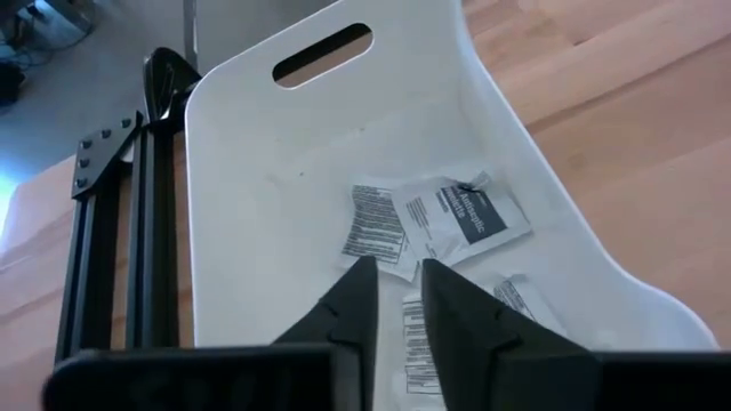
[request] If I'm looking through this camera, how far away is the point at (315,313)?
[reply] 71 mm.
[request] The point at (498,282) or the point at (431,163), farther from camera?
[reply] The point at (431,163).
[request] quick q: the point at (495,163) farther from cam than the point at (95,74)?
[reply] No.
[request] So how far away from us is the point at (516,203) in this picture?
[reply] 183 mm.
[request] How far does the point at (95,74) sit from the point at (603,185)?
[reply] 2709 mm.
